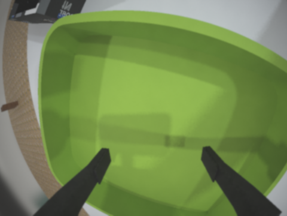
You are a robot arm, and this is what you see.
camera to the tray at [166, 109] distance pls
0.116 metres
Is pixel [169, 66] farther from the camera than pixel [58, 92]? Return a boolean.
false
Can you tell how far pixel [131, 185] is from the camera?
0.154 metres
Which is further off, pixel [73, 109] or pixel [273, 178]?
pixel [73, 109]
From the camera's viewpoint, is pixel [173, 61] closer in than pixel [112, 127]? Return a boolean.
true
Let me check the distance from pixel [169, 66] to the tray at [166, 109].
0.038 metres
